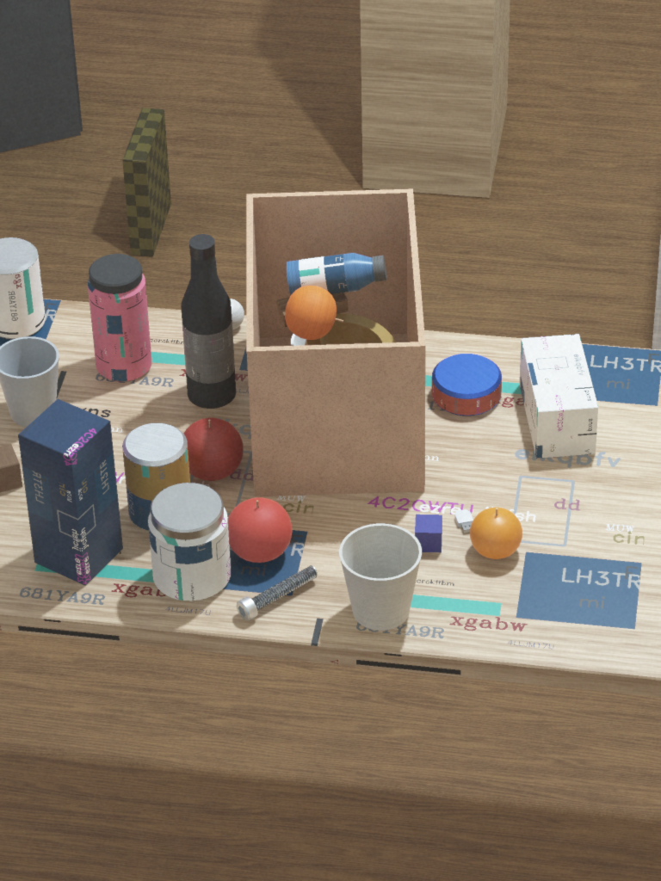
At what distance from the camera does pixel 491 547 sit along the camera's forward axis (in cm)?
297.4

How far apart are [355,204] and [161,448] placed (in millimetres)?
413

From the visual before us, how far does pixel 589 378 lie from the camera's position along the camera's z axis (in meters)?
3.130

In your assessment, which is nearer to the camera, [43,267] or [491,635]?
[491,635]

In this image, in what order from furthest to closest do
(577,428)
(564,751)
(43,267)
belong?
(43,267), (564,751), (577,428)

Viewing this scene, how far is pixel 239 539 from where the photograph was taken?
116.94 inches

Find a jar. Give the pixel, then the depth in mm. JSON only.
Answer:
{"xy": [189, 542], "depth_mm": 2902}

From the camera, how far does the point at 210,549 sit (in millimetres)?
2916

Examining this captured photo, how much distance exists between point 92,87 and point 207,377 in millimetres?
1988

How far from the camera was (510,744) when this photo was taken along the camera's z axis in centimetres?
376.0

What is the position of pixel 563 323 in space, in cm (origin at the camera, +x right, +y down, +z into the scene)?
(39.5, -19.9, 448.0)

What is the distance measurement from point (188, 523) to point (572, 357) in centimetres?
55.0

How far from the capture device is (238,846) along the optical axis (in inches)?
142.86

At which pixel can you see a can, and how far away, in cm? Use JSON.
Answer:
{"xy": [466, 385], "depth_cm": 318.5}

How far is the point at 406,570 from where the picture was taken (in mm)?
2934

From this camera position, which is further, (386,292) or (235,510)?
(386,292)

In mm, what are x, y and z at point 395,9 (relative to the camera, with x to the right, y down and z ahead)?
(111, -739, 4521)

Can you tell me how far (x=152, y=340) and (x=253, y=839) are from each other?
756 millimetres

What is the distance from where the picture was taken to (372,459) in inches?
120.48
